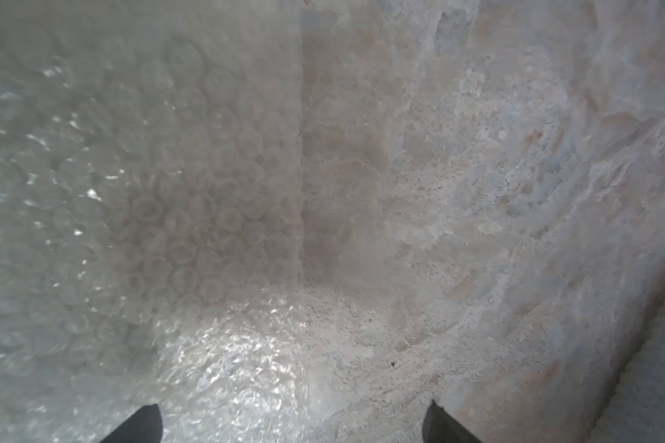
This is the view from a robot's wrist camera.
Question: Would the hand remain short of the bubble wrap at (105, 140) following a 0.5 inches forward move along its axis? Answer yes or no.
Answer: yes

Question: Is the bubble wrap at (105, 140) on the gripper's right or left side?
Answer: left

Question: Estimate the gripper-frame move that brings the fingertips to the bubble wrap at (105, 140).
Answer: 2.5 inches left, 3.1 inches up and 1.3 inches forward

